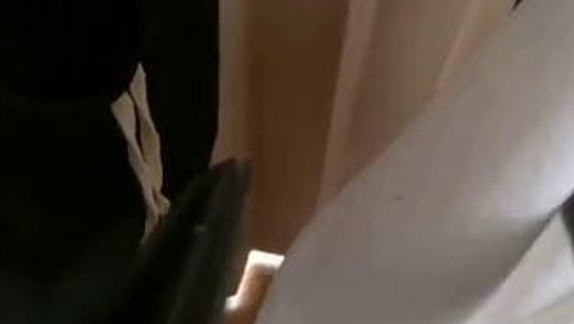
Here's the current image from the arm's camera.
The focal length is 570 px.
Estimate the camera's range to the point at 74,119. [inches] Around 10 in
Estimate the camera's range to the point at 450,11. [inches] Around 31 in
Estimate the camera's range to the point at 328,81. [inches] Around 32 in
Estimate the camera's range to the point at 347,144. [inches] Around 38 in
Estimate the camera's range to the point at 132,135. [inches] Around 12 in
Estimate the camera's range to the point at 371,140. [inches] Around 39 in
